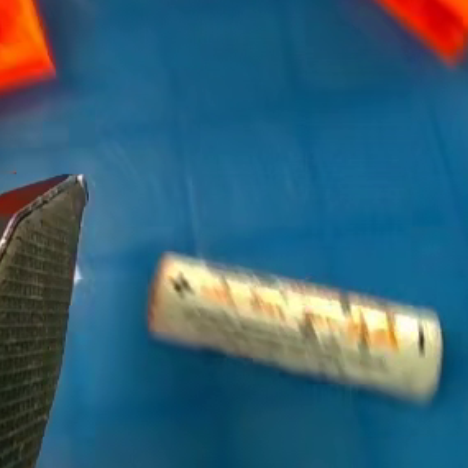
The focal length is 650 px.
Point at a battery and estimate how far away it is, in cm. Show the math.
Position in the image: (294, 329)
Edges: (151, 291), (442, 361)
Apparent span = sqrt((442 - 151)^2 + (361 - 291)^2) = 299 px
Real span ≈ 5.3 cm
Depth = focal length * real span / apparent span = 650 * 5.3 / 299 = 11.5 cm
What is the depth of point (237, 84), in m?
0.138
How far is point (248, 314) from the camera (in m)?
0.115
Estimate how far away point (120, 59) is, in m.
0.141
